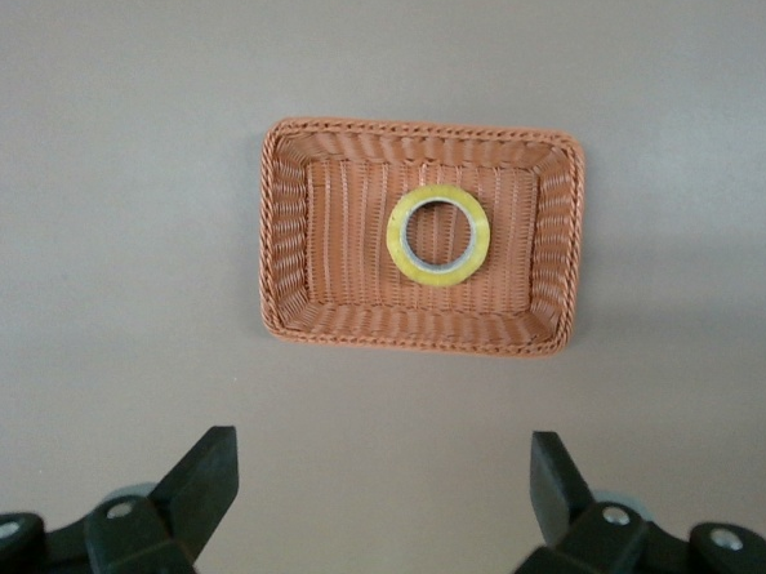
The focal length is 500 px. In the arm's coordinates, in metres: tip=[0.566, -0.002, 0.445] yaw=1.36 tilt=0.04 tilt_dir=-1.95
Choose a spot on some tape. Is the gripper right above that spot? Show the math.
Tape: pixel (428, 274)
Spot straight below the gripper: (422, 291)
Error right in the image ≈ 0.008 m
Error up in the image ≈ 0.024 m
Image right, in the arm's axes = (cos(yaw), sin(yaw)) = (cos(1.36), sin(1.36)) = (0.209, 0.978)
Image up, in the arm's axes = (-sin(yaw), cos(yaw)) = (-0.978, 0.209)
Move = error right × image right + error up × image up = 0.008 × (0.209, 0.978) + 0.024 × (-0.978, 0.209) = (-0.022, 0.013) m
Target = tip + move = (0.566, -0.002) + (-0.022, 0.013) = (0.544, 0.011) m
Distance to move = √((-0.022)² + 0.013²) = 0.026 m
Lined up (within 0.02 m)? 0.026 ≥ 0.02, so no
